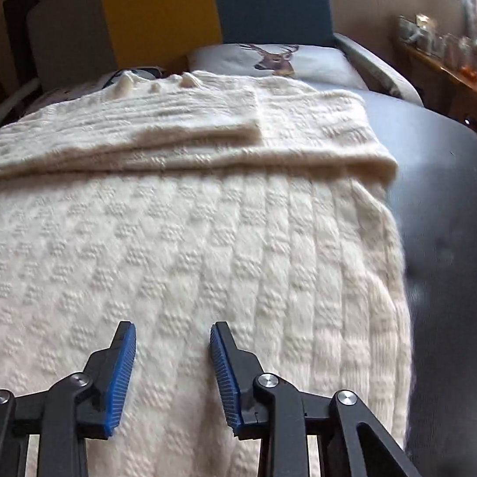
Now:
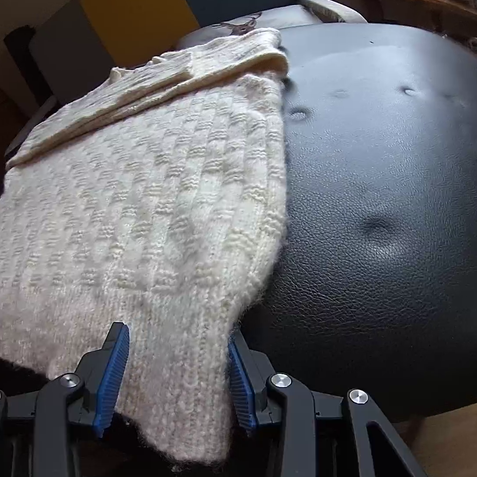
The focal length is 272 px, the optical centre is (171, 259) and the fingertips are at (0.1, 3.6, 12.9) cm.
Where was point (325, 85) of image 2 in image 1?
[428, 221]
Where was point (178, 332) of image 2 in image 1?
out of view
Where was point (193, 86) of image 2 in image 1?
[265, 161]
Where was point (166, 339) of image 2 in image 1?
out of view
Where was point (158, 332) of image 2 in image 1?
out of view
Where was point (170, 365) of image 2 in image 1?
out of view
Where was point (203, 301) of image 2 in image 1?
out of view
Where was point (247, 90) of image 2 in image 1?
[358, 217]
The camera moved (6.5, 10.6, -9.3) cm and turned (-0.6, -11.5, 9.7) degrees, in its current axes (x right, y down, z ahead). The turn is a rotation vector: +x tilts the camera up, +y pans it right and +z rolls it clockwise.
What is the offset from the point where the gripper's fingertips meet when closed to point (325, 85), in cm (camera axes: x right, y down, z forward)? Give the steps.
Match in image 1: (428, 221)
Lens distortion: too large to triangulate
Depth by eye: about 18.5 cm
Right of the camera: about 14.6 cm
Down from the camera: about -16.4 cm
From the fingertips = (right, down, depth) - fingertips = (14.6, -16.4, 18.5) - (0.1, 3.6, 12.9) = (14.5, -20.0, 5.6) cm
If I closed now, would that point be between the fingertips? no
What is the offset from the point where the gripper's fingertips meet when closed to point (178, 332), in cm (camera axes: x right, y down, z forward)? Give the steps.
Match in image 1: out of view, so can't triangulate
Depth by eye: about 12.3 cm
Right of the camera = (x - centre x) * depth / focal length = (178 - 171) * 12.3 / 272 = 0.3 cm
Down from the camera = (y - centre y) * depth / focal length = (332 - 259) * 12.3 / 272 = 3.3 cm
From the fingertips = (right, down, depth) - fingertips = (0.3, 3.3, 12.3) - (0.1, 3.6, 12.9) = (0.2, -0.3, -0.6) cm
If I closed now, would that point be between the fingertips? yes
